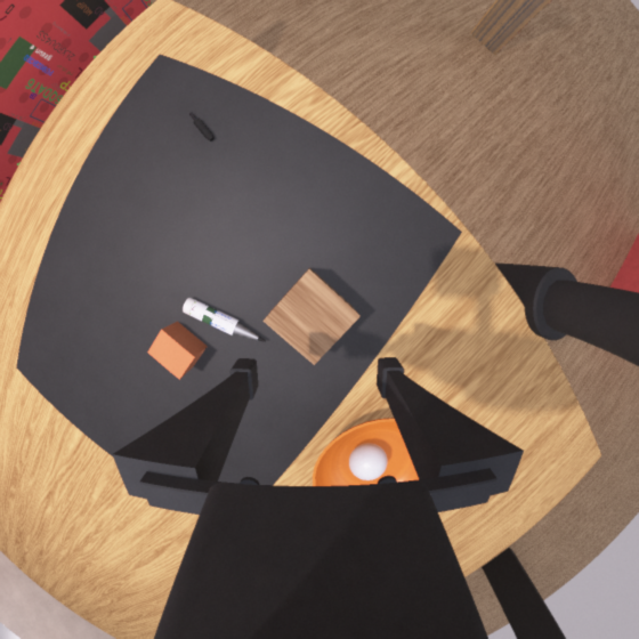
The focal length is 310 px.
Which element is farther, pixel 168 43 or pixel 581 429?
pixel 581 429

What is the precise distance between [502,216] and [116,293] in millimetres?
1334

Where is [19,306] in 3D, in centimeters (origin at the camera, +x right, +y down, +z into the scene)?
(-43.0, -1.9, 29.7)

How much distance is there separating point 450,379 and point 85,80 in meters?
0.613

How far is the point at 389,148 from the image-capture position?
27.9 cm

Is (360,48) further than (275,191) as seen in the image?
Yes

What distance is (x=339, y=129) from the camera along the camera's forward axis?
274mm

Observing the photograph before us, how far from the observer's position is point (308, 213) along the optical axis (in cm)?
29.0

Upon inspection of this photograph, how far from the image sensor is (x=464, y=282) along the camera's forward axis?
12.09 inches

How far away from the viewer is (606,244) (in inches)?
43.94

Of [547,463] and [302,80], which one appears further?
[547,463]

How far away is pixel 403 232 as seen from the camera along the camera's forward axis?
0.296m

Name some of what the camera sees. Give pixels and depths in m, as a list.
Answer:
- marker (218, 320): 0.291 m
- block (177, 349): 0.273 m
- cube (312, 316): 0.252 m
- plug (202, 128): 0.261 m
- ball (367, 461): 0.298 m

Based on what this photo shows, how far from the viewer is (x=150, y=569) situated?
397 mm

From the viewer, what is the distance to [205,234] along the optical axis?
0.955 ft

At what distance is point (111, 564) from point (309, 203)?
2.522ft

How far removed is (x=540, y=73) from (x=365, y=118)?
1077mm

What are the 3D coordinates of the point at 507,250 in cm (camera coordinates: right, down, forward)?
(79.0, -29.1, 111.9)
